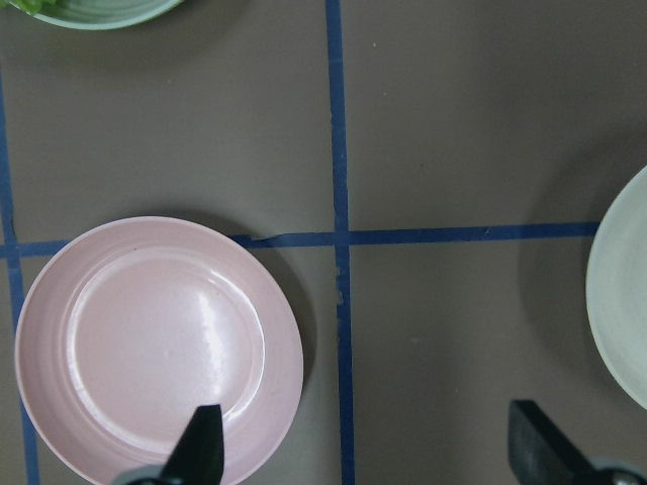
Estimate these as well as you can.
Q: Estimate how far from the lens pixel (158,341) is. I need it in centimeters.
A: Around 34.3 cm.
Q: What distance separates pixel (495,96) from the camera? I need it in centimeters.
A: Around 31.8 cm.
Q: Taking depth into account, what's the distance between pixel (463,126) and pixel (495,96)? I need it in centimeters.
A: Around 2.9 cm.
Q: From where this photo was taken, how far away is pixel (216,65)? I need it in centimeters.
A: Around 32.4 cm.
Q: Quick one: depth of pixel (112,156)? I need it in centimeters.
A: Around 33.4 cm.
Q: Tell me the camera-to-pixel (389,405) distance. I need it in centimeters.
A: Around 34.4 cm.
